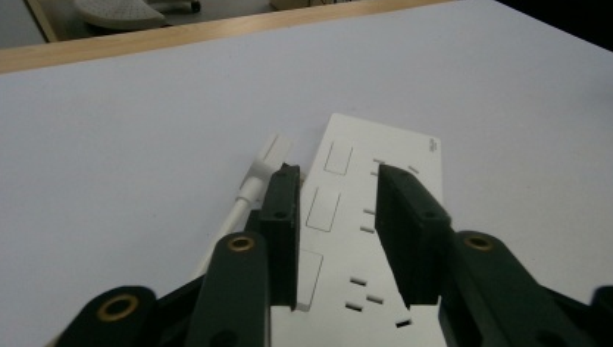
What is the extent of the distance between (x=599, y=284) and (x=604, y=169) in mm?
127

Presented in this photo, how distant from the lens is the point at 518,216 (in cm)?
22.5

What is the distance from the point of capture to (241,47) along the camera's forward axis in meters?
0.350

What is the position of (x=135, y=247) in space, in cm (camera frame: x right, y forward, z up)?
(-9.8, 18.2, -4.3)

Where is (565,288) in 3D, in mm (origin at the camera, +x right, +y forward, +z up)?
(155, 190, -69)

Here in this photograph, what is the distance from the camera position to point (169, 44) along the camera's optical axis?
0.367 m

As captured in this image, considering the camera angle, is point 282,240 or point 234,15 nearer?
point 282,240

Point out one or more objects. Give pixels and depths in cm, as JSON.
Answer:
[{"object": "plug", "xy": [274, 152], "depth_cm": 19.7}]

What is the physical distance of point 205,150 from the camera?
24.0cm

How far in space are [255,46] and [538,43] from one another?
390mm

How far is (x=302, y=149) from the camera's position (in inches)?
9.88

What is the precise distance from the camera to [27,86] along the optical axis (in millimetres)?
271

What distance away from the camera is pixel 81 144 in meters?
0.232

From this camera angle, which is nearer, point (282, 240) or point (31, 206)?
point (282, 240)

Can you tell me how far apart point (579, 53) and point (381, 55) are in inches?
11.34

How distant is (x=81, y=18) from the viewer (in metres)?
1.462

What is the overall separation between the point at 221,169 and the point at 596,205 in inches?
11.06

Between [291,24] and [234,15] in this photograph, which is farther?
[234,15]
